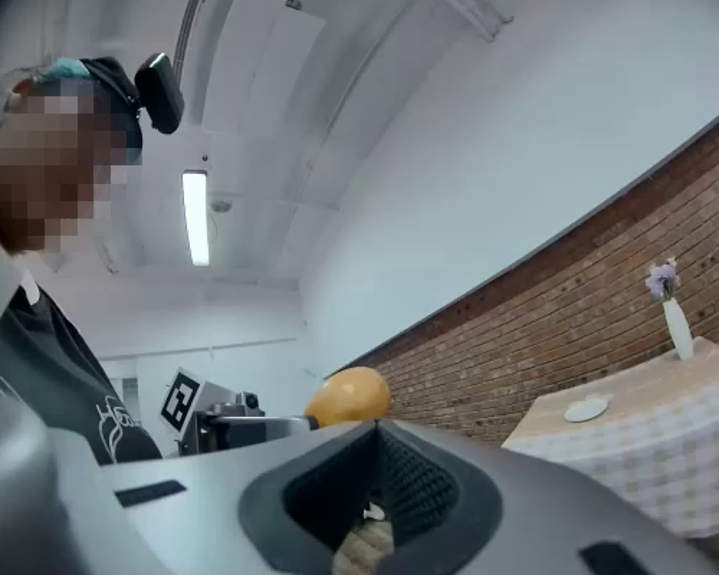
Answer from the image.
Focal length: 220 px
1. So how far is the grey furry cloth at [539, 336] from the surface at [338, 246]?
not in this picture
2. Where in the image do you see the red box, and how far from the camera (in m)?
no red box visible
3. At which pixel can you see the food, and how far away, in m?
[347, 396], 0.16 m
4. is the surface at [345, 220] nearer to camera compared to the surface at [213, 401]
no
